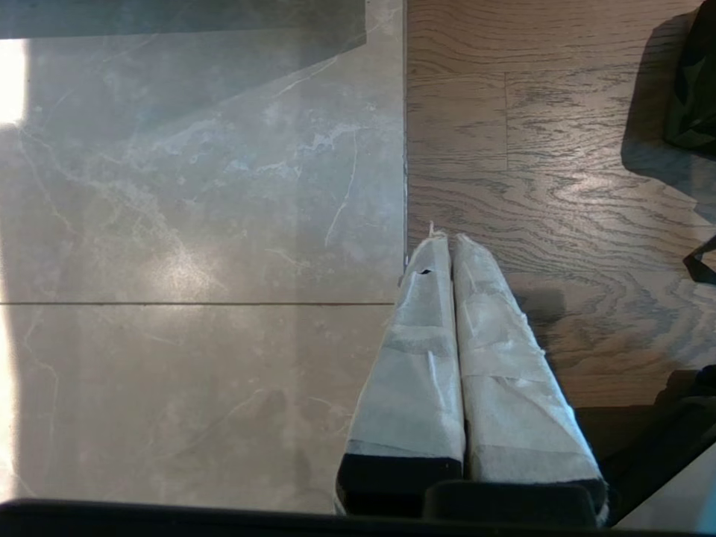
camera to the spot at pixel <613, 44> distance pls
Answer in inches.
It's about 22.8 in away.

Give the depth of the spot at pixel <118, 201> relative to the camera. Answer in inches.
The camera is 26.6 in from the spot at pixel <118, 201>.

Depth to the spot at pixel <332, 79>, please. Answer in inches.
Close to 25.2 in.

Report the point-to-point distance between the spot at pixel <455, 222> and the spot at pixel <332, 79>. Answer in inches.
~9.8 in

